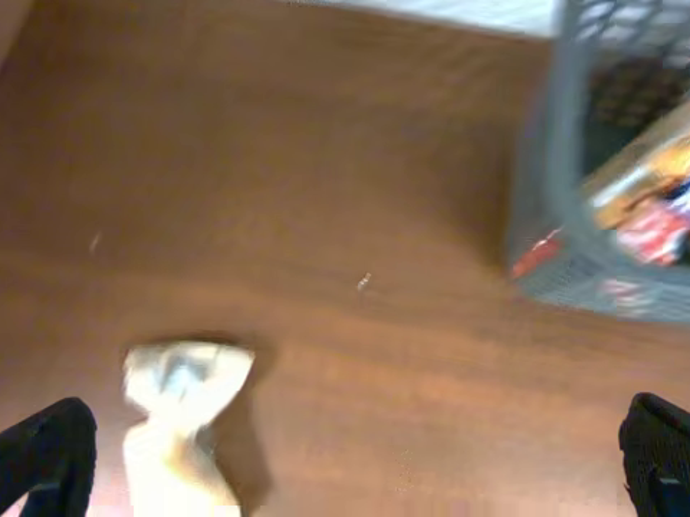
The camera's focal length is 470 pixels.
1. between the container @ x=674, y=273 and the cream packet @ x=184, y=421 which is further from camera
the cream packet
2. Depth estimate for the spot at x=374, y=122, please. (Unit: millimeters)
592 mm
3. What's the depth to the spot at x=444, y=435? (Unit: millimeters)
486 mm
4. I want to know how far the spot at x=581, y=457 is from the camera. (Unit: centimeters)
47.2 cm
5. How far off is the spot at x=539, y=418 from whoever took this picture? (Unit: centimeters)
48.5 cm
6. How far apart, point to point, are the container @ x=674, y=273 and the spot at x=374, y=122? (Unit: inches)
16.5 in
